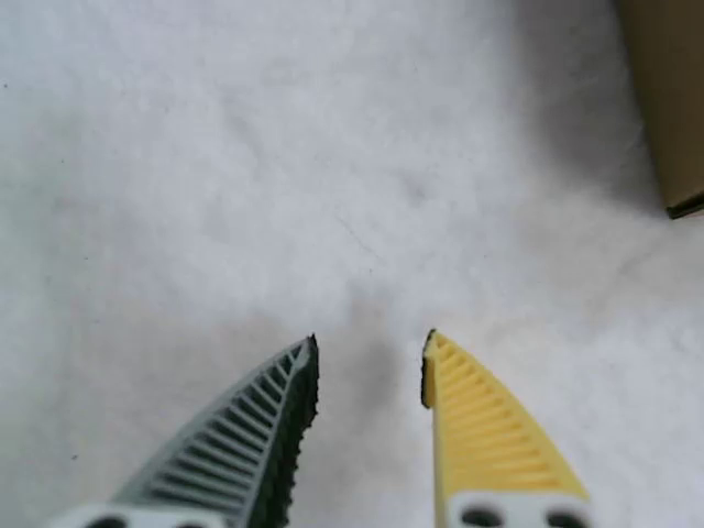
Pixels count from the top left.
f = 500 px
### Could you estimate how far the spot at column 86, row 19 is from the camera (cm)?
20.9 cm

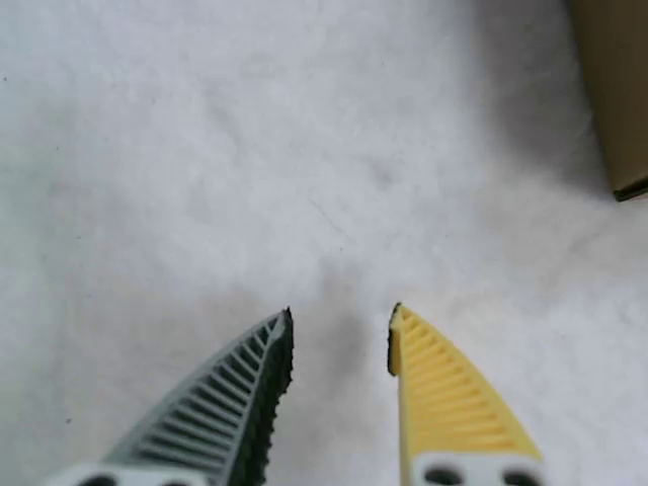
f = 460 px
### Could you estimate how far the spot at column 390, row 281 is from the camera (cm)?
18.0 cm

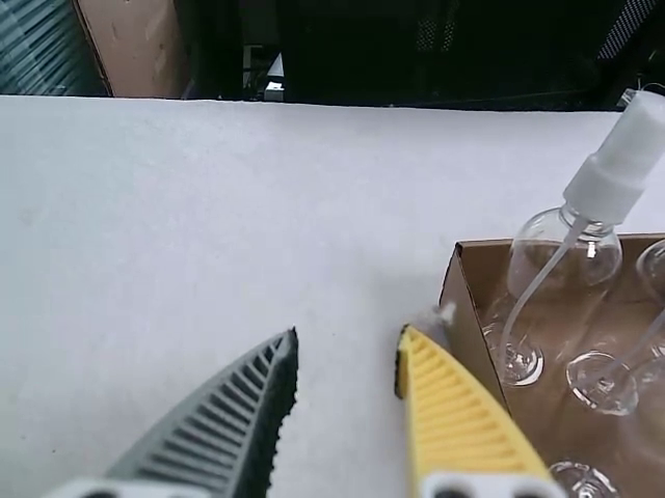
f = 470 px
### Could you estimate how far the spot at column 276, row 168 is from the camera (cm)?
37.3 cm

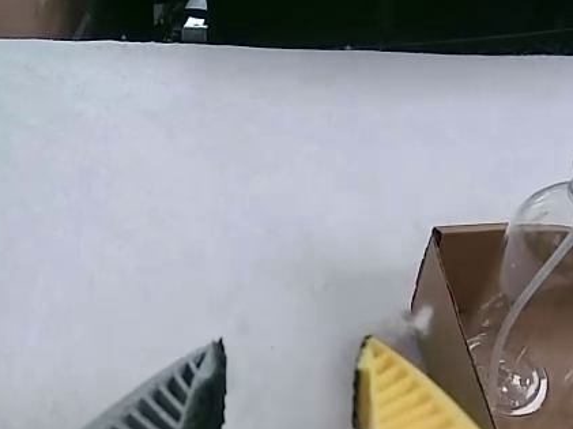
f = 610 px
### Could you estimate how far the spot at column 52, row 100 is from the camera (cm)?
39.4 cm

